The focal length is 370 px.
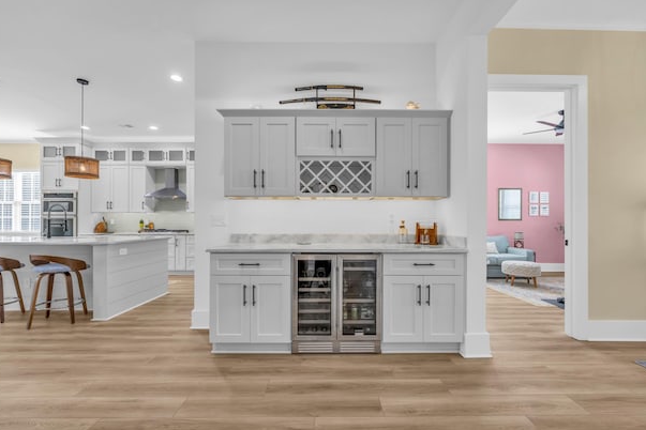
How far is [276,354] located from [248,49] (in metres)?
3.14

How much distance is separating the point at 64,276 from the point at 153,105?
289 centimetres

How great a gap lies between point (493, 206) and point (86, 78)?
794 cm

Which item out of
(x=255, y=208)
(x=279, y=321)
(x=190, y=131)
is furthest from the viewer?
(x=190, y=131)

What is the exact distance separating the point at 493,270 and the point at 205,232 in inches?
219

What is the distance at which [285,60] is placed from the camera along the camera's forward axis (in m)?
3.98

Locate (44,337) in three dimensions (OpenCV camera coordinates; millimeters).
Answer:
(-2802, 1235, 3694)

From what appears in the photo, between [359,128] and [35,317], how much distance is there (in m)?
4.46

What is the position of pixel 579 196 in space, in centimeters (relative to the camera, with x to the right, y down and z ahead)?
(256, -19, 363)

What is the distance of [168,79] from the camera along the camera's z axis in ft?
16.0

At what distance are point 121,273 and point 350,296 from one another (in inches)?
126

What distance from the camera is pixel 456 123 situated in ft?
11.1

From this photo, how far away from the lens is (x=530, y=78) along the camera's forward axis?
365cm

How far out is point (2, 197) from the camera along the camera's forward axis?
833 centimetres

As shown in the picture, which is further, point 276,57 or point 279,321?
point 276,57

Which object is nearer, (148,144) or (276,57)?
(276,57)

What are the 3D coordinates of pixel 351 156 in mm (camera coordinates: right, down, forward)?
(283, -569, 3566)

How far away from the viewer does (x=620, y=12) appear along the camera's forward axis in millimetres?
3306

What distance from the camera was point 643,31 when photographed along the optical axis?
3612 mm

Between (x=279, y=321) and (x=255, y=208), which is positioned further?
(x=255, y=208)

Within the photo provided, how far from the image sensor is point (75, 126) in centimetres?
722

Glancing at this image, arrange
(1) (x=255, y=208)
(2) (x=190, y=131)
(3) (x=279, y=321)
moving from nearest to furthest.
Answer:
(3) (x=279, y=321)
(1) (x=255, y=208)
(2) (x=190, y=131)

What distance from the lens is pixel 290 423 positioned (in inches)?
82.7
